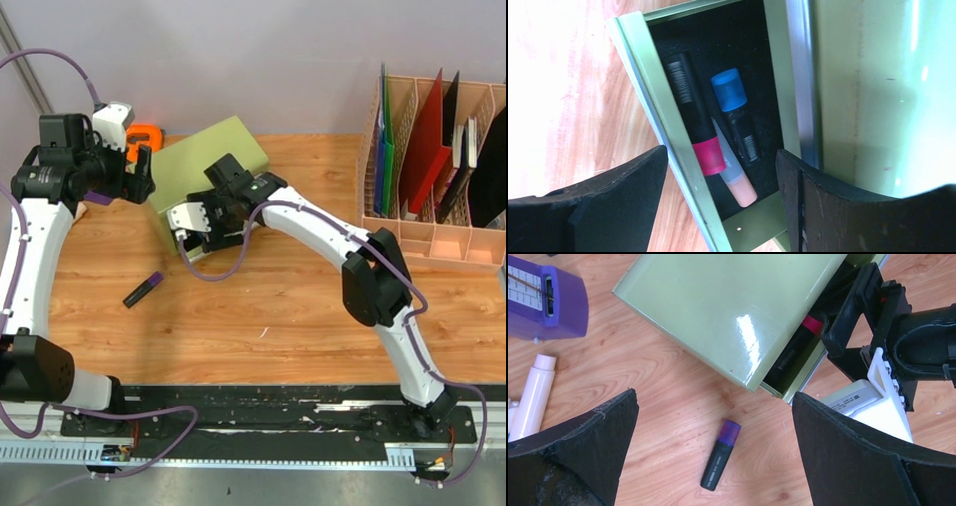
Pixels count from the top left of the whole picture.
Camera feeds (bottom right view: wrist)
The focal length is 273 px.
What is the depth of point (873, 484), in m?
0.074
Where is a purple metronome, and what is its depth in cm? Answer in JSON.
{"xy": [509, 293], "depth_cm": 29.4}
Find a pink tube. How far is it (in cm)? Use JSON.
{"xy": [534, 397], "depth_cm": 38.2}
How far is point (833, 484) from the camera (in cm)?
9.8
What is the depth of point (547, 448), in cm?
7.1
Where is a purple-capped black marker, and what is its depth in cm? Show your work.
Pixel: (721, 455)
Edge pixels: (706, 489), (733, 422)
Span in pixels = √((733 - 706)² + (489 - 422)²) = 72 px
Actual span ≈ 10.7 cm
Depth = focal length · actual span / span in pixels = 273 · 10.7 / 72 = 40.6 cm
